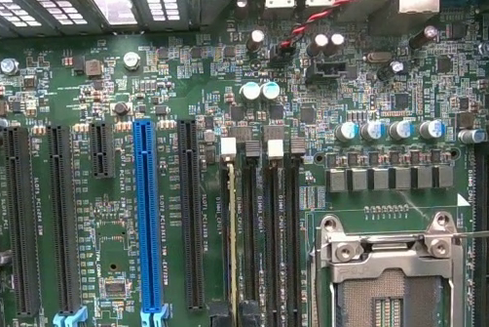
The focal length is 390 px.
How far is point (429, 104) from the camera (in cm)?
18.5
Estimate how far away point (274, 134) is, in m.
0.18
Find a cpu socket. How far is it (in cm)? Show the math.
Pixel: (388, 307)
Edge pixels: (317, 303), (464, 299)
Apparent size = √((464 - 317)² + (303 - 299)²) = 147 px
Real size ≈ 7.4 cm
Depth = focal length × real size / apparent size = 390 × 7.4 / 147 = 19.6 cm
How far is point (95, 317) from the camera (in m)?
0.19
